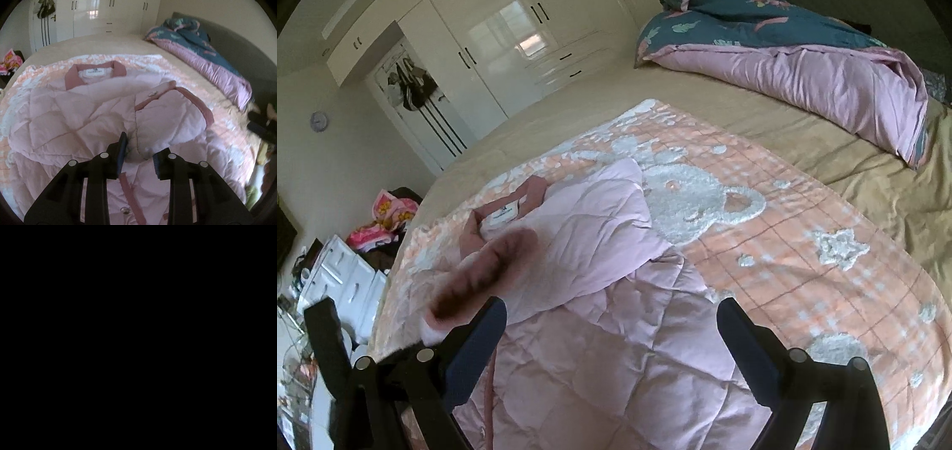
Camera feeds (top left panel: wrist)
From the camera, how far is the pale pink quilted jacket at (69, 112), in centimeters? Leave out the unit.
19.5

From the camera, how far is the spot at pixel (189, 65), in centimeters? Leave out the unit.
68.8

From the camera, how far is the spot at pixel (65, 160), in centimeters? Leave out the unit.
13.7

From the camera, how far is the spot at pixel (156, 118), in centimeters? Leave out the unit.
10.8

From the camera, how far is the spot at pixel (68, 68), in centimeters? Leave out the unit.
39.5

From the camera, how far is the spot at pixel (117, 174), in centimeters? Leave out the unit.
6.5

